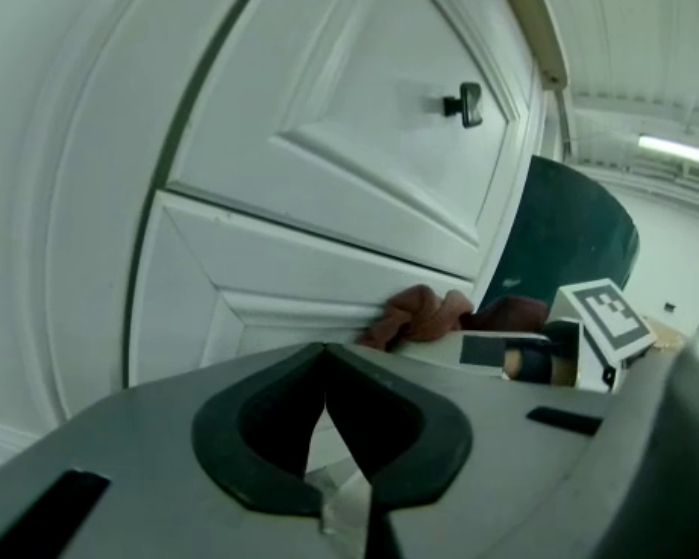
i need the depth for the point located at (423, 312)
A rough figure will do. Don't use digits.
sixteen centimetres
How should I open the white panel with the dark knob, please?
Grip the knob and pull gently.
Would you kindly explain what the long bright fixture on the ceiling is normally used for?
It is normally used to light up the room.
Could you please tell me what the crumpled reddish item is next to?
The crumpled reddish item is next to the white panelled furniture.
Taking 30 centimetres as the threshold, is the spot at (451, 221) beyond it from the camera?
no
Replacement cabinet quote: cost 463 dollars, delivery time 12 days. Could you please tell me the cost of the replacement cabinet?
463 dollars
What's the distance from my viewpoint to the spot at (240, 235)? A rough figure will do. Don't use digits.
eight centimetres
